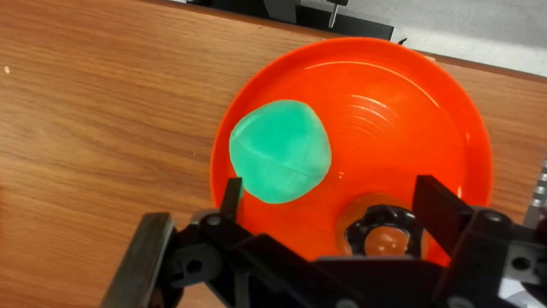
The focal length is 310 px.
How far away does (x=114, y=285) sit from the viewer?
0.275ft

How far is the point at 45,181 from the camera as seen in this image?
0.257 m

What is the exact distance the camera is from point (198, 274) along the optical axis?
4.48 inches

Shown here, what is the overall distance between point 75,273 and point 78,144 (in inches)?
4.29

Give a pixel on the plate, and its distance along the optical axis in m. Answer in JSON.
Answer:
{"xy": [414, 141], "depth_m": 0.222}

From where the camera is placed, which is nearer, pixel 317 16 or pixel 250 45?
pixel 250 45

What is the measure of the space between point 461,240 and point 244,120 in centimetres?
13.3

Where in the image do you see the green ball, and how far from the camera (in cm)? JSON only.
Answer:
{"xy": [279, 149], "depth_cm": 18.2}

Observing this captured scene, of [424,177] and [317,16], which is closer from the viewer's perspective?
[424,177]

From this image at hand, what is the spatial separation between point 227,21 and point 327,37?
7.2cm

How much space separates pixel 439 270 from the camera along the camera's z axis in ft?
0.301

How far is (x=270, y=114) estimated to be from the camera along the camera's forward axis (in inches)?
7.37

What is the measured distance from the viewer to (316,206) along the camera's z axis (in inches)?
9.23

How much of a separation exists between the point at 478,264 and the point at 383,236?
0.395 ft

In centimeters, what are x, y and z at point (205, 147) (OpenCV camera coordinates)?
(-5.2, -0.6, 23.9)

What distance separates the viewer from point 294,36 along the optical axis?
223 mm

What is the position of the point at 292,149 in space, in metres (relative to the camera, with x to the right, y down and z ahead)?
(0.011, -0.003, 0.181)

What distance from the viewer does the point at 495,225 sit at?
11.1 centimetres

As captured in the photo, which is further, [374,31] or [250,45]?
[374,31]
